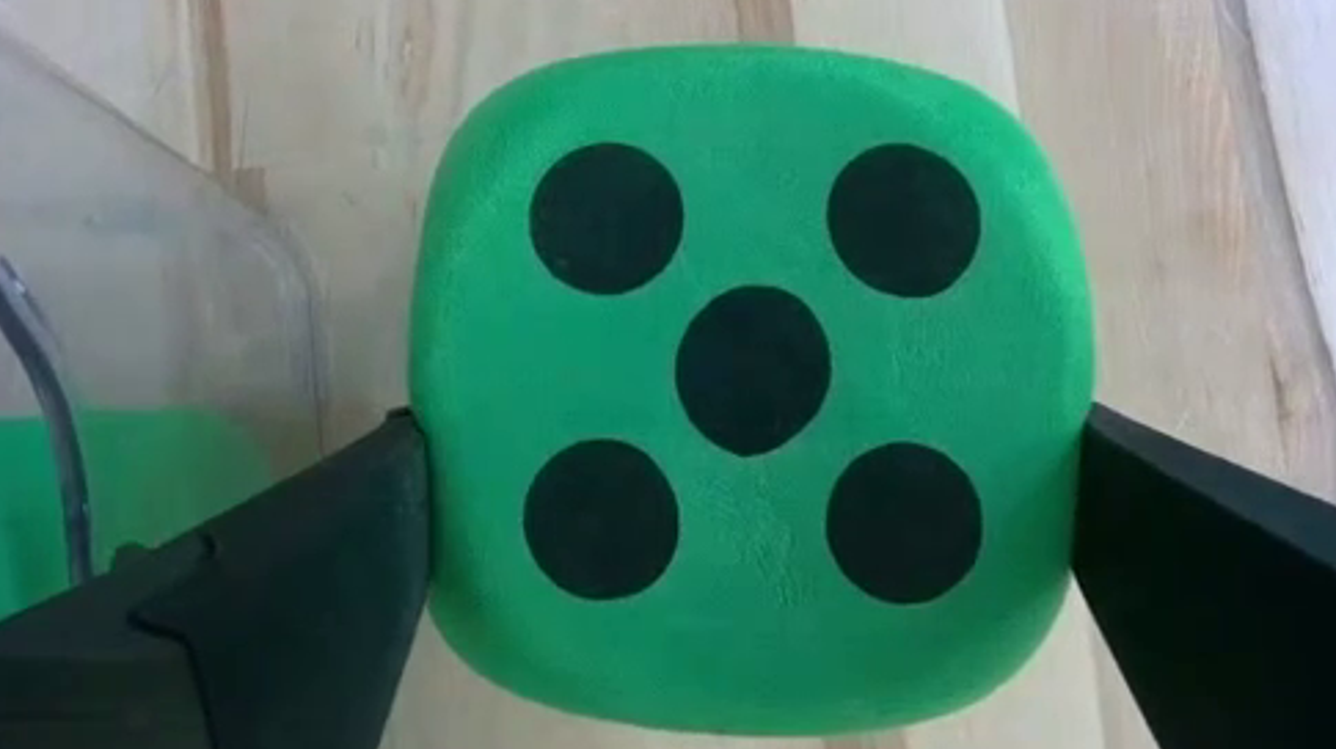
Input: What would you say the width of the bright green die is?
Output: 7.4 centimeters
